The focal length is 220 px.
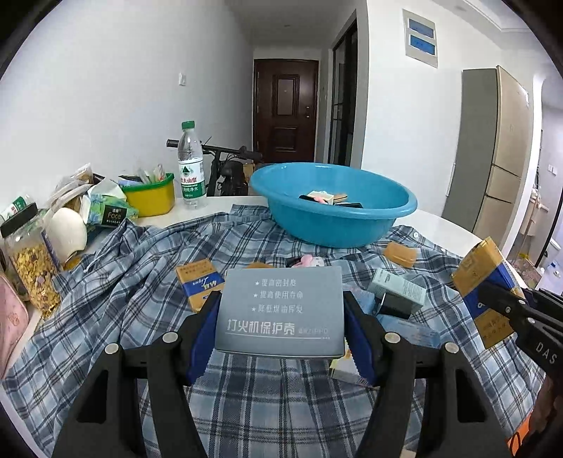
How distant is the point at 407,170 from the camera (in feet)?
4.988

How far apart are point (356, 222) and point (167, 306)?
30.0 cm

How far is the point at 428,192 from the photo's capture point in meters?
1.591

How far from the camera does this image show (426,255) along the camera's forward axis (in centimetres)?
35.0

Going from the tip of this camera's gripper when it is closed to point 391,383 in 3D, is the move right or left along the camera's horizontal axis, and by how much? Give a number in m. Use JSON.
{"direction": "right", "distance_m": 0.035}

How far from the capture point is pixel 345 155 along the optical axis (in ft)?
8.011

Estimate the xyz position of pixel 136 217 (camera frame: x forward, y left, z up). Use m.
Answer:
(0.428, 0.342, 0.049)

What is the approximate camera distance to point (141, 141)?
808 millimetres

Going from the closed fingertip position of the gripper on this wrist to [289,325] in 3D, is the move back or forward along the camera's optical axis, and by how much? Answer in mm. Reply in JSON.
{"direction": "back", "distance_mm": 33}

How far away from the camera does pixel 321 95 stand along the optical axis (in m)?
3.181

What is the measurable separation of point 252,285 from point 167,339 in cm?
5.4

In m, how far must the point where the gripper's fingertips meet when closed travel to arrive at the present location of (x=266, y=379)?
0.117

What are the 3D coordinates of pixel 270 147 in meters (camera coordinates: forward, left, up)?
(4.031, 0.215, 1.789)

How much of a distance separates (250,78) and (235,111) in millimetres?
1352

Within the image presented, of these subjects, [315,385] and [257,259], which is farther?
[257,259]

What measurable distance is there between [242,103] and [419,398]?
349.5 centimetres

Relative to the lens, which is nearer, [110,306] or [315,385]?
[315,385]

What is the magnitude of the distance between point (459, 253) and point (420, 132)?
4.873 feet

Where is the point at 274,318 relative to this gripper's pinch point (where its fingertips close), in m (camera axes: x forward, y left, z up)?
(-0.030, 0.003, -0.004)

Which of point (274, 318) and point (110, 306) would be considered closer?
point (274, 318)

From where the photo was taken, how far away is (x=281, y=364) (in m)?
0.194

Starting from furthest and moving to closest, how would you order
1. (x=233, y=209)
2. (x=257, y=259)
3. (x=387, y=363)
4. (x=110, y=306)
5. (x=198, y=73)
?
(x=198, y=73) > (x=233, y=209) > (x=257, y=259) > (x=110, y=306) > (x=387, y=363)

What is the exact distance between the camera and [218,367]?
0.189 m

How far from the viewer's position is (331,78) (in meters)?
2.540

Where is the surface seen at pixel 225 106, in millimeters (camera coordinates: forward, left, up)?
(2027, 617, 1458)

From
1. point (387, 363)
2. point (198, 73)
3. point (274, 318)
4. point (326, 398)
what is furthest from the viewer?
point (198, 73)

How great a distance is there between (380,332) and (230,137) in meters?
2.744
